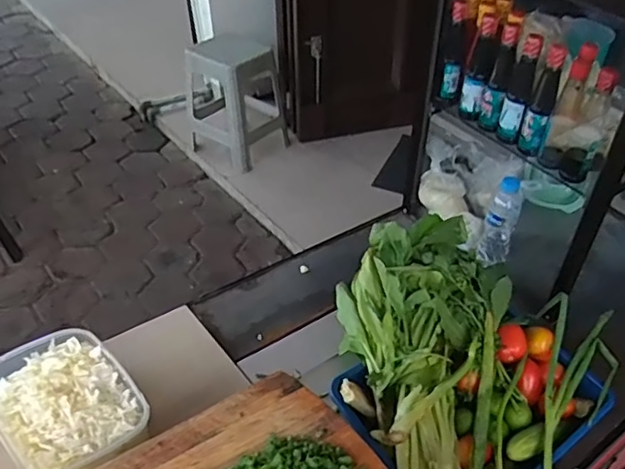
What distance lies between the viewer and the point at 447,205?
3.540 ft

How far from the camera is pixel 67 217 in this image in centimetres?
262.6

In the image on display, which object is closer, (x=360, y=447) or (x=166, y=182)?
(x=360, y=447)

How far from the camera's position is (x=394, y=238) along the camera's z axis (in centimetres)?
82.6

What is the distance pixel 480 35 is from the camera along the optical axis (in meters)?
0.866

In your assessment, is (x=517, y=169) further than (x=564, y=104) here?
Yes

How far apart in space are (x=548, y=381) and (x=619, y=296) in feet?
1.112

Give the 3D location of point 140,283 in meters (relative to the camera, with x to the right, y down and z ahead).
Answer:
(-0.652, 0.205, 2.317)

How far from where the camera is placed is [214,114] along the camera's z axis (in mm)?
2786

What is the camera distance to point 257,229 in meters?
2.561

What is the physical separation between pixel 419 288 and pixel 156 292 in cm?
166.8

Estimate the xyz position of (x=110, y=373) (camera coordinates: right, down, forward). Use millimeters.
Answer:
(-252, 181, 750)

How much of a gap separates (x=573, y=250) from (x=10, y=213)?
2.407 m

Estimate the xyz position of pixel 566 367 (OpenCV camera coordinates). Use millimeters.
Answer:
(382, 199, 789)

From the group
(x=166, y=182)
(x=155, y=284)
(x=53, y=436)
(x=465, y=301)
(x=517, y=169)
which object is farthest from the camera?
(x=166, y=182)

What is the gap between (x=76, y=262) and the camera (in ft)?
7.911

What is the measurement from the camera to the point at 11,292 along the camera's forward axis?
229.1cm

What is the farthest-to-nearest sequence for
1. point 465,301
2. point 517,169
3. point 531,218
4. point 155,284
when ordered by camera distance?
1. point 155,284
2. point 531,218
3. point 517,169
4. point 465,301

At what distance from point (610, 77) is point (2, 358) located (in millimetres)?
856

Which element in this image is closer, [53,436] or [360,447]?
[360,447]

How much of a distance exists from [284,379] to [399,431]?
0.481ft

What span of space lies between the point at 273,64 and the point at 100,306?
130.1 cm

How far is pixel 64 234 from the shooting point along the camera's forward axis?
2545mm
